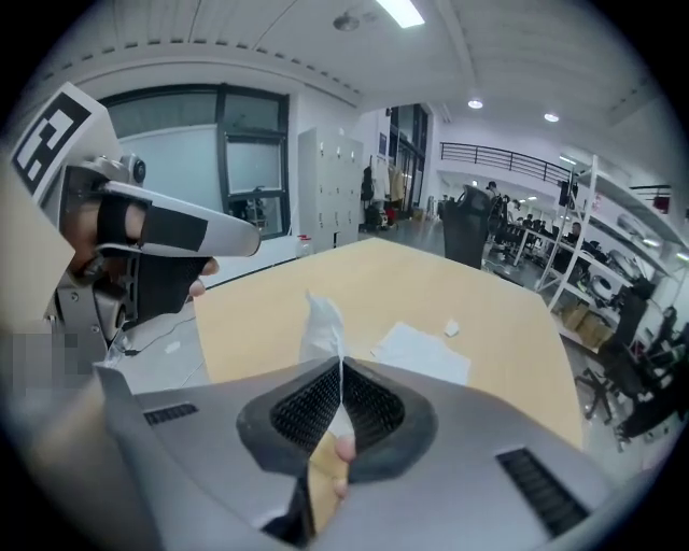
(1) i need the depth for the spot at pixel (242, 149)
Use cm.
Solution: 157.1 centimeters.
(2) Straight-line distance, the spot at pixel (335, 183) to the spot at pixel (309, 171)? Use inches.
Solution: 14.5 inches.
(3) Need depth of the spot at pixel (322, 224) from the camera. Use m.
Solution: 2.101 meters.
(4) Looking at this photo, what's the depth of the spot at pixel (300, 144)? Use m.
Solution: 1.705 meters.
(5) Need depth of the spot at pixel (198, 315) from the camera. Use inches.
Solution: 13.5 inches.
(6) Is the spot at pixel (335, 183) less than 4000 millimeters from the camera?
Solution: Yep.
